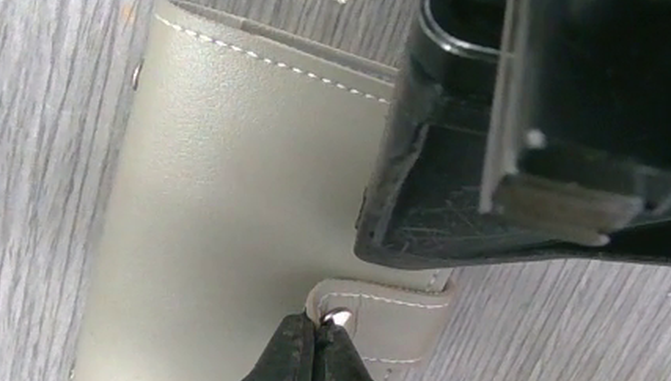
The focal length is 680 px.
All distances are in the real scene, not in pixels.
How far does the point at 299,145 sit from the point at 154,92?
3.0 centimetres

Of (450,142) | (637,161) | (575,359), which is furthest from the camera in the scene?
(575,359)

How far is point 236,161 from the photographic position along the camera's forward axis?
14.2 centimetres

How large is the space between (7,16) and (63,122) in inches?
0.92

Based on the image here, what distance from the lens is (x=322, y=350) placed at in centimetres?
12.3

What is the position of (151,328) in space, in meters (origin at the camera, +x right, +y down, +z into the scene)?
(-0.043, 0.032, 0.156)

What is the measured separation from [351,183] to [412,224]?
3.1cm

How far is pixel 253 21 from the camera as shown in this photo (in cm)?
14.6

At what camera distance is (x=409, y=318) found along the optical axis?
15.3 centimetres

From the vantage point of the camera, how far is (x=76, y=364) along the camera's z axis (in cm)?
16.6

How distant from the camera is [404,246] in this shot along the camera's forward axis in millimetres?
124

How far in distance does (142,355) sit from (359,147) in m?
0.07

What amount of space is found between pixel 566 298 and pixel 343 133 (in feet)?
0.29

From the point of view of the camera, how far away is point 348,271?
0.15m

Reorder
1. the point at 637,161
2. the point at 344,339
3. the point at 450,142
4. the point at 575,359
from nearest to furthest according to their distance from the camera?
1. the point at 637,161
2. the point at 450,142
3. the point at 344,339
4. the point at 575,359

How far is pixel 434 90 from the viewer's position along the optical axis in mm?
62

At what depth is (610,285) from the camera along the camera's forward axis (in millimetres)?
188

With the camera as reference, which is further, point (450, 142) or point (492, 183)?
point (450, 142)

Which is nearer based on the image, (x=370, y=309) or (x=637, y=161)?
(x=637, y=161)

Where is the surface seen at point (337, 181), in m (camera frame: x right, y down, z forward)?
(0.000, -0.002, 0.143)

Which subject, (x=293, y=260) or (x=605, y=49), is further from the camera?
(x=293, y=260)

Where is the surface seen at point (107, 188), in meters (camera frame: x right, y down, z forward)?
(-0.052, 0.000, 0.155)
